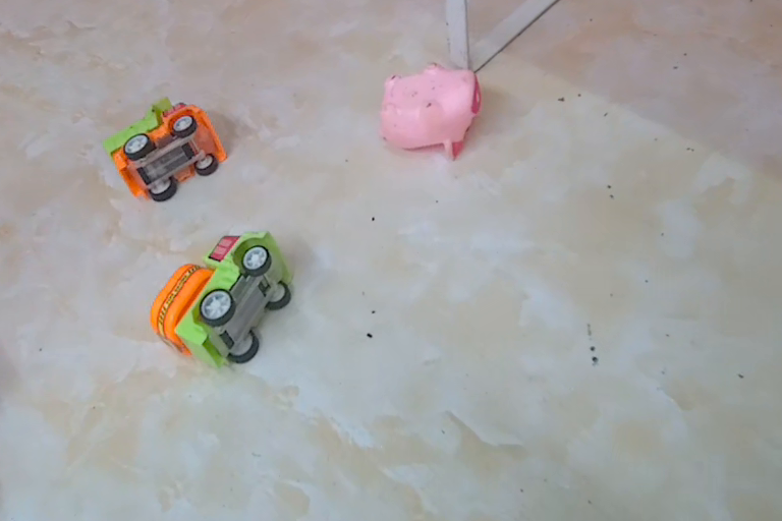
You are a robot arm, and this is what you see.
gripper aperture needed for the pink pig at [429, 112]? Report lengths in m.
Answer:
around 0.04 meters
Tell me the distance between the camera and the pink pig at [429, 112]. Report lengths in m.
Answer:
around 0.28 meters
